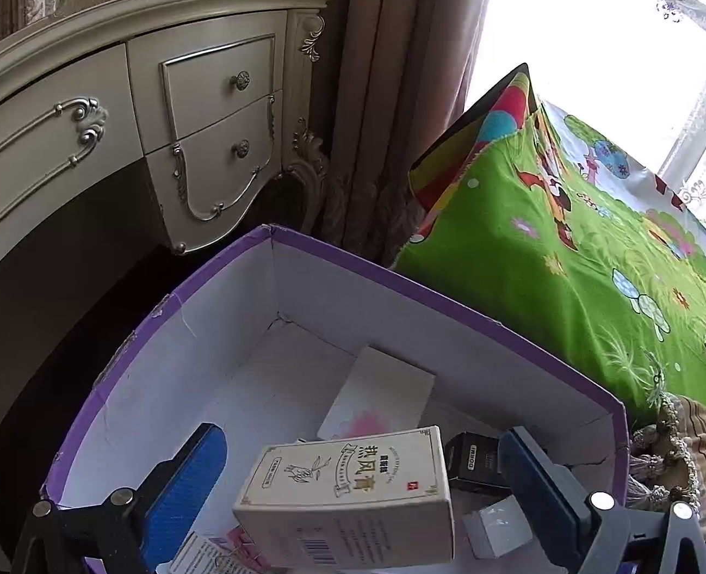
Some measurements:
Question: What's the 3D distance point 292,46 to point 519,125? Measure in m.
Answer: 0.380 m.

Question: What's the 3D distance point 630,213 to point 239,84? Measure in m.
Answer: 0.645 m.

Question: What's the 3D distance point 594,285 to point 323,426? Measure in m.
Answer: 0.270 m.

